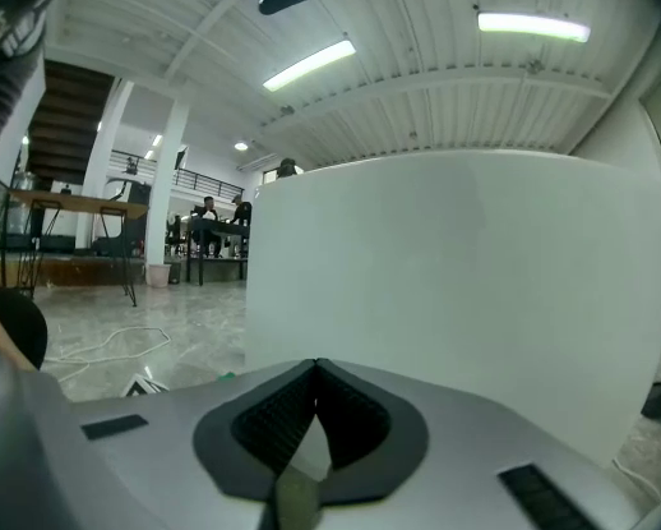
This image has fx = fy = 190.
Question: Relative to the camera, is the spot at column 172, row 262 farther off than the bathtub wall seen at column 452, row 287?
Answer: yes

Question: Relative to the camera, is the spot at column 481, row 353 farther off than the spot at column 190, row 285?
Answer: no

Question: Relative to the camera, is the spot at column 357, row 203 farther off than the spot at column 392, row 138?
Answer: no

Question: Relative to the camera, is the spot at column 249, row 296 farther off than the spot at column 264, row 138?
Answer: no

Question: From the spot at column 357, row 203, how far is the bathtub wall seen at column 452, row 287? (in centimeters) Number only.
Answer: 16

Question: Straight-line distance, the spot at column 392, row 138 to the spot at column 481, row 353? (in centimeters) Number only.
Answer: 424

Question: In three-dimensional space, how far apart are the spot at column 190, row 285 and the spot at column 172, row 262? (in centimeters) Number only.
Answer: 42

